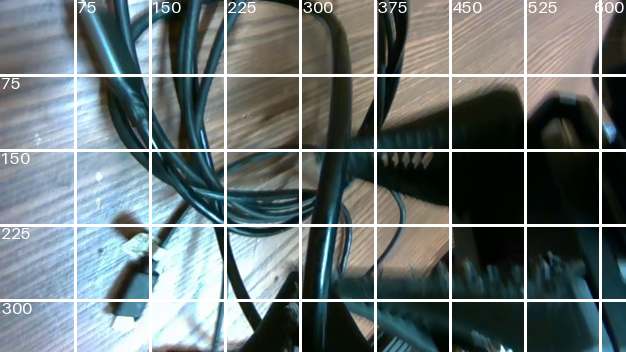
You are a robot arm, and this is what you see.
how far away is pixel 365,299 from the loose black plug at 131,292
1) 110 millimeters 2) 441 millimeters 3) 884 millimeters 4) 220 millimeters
1
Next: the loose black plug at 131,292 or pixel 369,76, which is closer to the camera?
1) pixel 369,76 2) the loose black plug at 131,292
2
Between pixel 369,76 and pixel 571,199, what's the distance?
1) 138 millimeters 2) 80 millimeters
1
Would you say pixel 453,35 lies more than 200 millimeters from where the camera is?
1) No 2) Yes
2
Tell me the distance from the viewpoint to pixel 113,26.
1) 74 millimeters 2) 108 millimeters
2
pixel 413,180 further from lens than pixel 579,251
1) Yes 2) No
1
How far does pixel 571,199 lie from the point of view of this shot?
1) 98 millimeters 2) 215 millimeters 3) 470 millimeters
1
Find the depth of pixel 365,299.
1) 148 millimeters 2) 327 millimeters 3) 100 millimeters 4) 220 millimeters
3
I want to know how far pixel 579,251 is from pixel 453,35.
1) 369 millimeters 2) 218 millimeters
2
